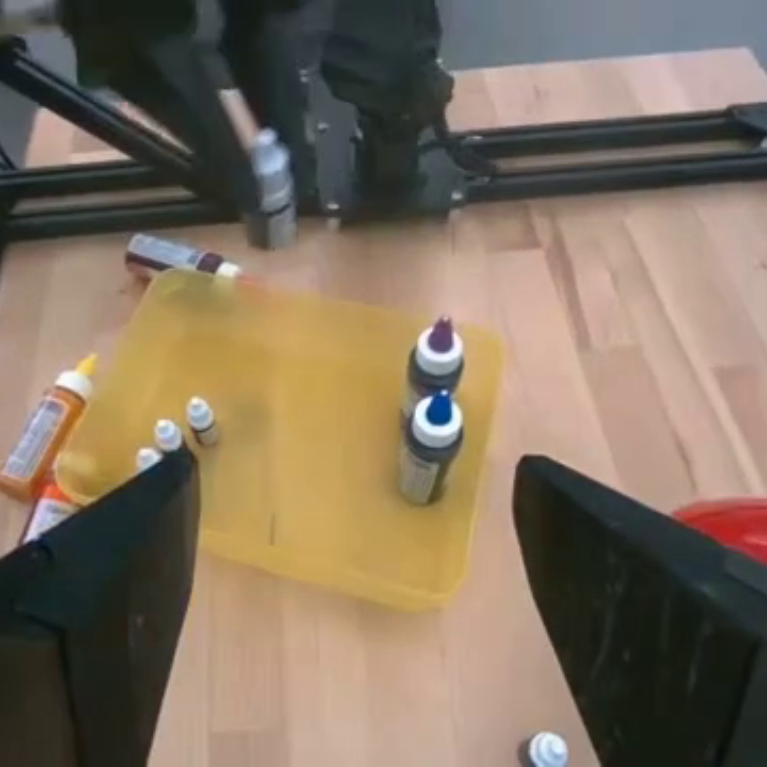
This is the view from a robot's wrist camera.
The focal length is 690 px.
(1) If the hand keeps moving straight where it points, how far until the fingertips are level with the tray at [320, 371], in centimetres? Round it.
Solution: 40 cm
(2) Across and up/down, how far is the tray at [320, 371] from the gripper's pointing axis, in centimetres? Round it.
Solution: right: 1 cm and down: 13 cm
